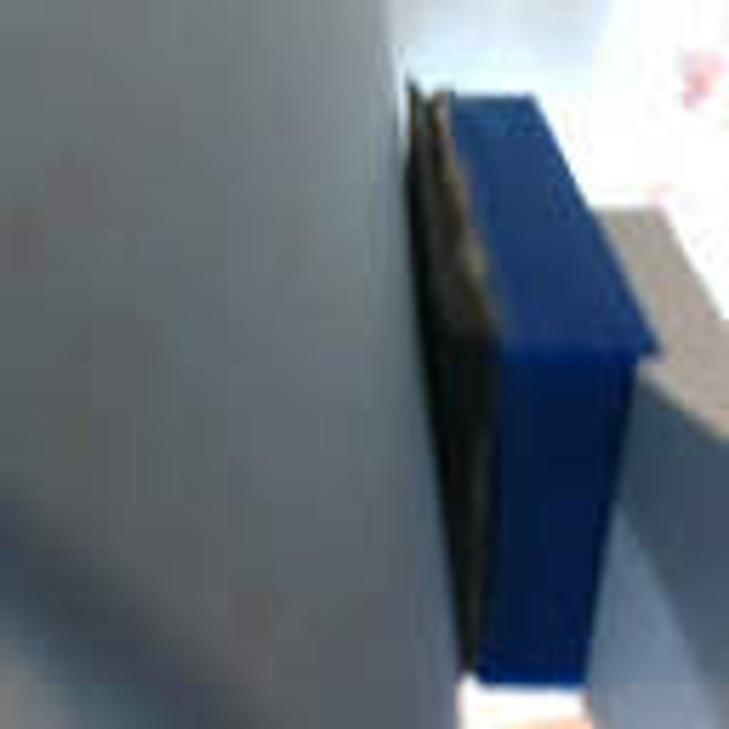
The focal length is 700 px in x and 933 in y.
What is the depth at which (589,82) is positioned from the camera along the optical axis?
2.038 feet

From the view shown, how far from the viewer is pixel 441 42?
59.4 cm

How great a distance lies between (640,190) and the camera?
670 millimetres

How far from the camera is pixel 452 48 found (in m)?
0.597

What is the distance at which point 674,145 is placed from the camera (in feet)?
2.137

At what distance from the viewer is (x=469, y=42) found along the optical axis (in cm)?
59.5

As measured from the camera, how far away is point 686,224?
68.8 centimetres

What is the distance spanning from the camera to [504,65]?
607 millimetres

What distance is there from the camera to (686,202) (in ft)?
2.218
